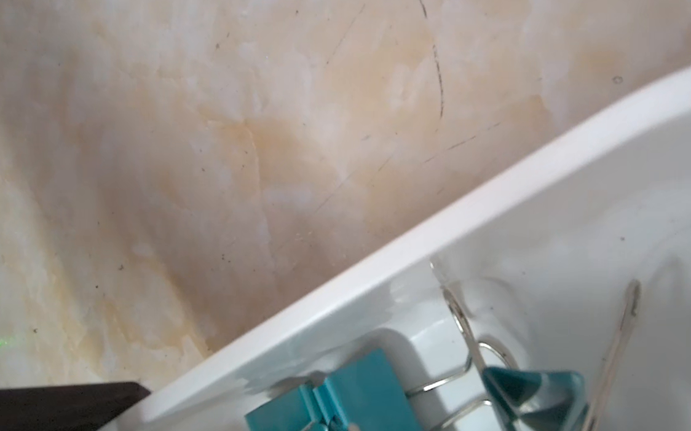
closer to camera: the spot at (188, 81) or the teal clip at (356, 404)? Should be the teal clip at (356, 404).
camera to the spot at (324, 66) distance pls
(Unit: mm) 171 millimeters or so.
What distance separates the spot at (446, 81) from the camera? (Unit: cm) The depth is 14.4 centimeters.
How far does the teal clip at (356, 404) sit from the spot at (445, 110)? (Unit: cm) ~9.7 centimeters
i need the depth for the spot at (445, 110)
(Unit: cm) That's 14.4 centimeters.
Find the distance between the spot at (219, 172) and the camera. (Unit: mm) 198 millimeters or so.
